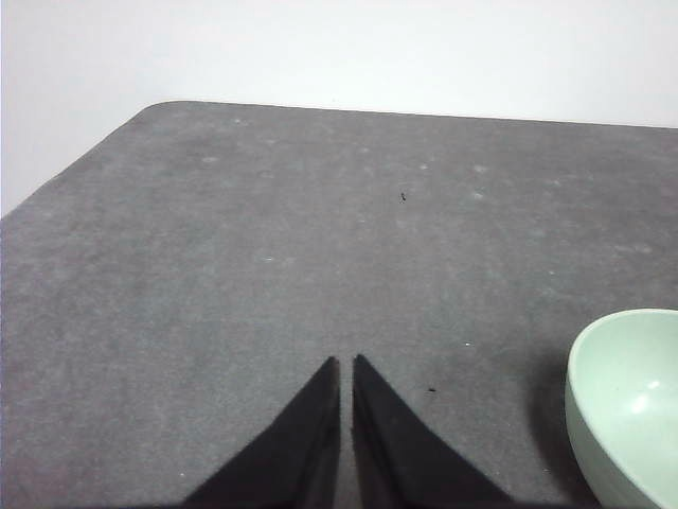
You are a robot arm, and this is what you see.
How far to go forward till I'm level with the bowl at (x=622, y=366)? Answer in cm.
11.1 cm

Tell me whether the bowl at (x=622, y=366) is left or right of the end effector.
right

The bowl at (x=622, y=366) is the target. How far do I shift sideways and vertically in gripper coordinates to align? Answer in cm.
right 14.2 cm, down 7.1 cm

